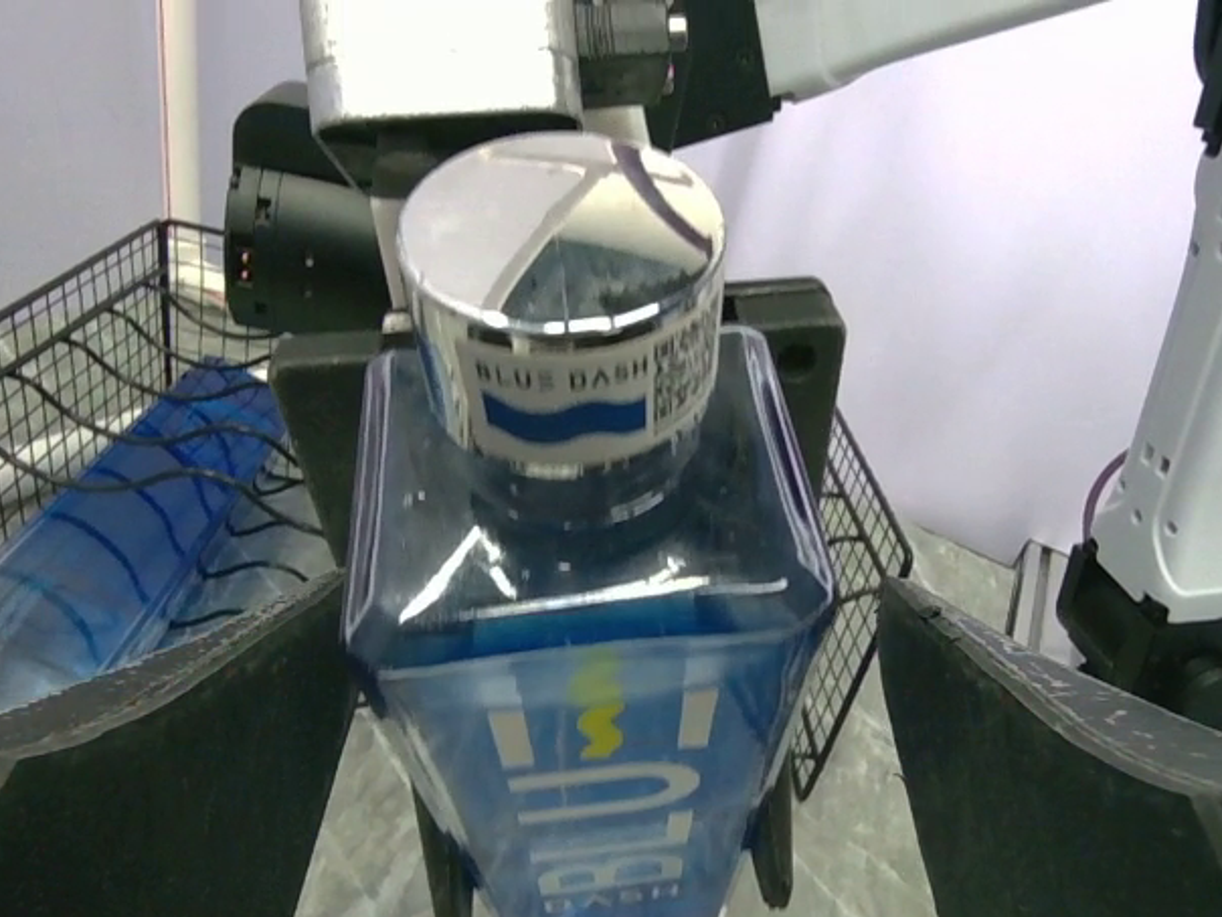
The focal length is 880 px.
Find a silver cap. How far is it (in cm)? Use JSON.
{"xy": [561, 227], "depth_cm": 8.8}
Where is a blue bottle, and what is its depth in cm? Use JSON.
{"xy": [591, 596], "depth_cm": 9.9}
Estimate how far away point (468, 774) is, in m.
0.121
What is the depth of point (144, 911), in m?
0.085
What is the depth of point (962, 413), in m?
0.722
